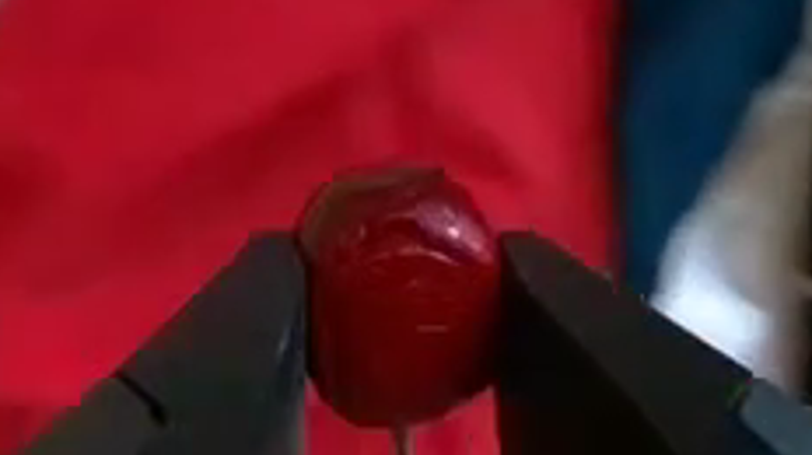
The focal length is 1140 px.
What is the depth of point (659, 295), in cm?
42.8
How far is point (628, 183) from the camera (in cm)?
38.1
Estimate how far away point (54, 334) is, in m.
0.192
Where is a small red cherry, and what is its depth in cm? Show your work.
Location: (404, 299)
Edge pixels: (326, 395), (487, 380)
Size in pixels = sqrt((487 - 326)^2 + (395 - 380)^2) = 162 px
Actual size ≈ 1.4 cm
Distance from the camera = focal length * actual size / size in pixels = 1140 * 1.4 / 162 = 9.9 cm
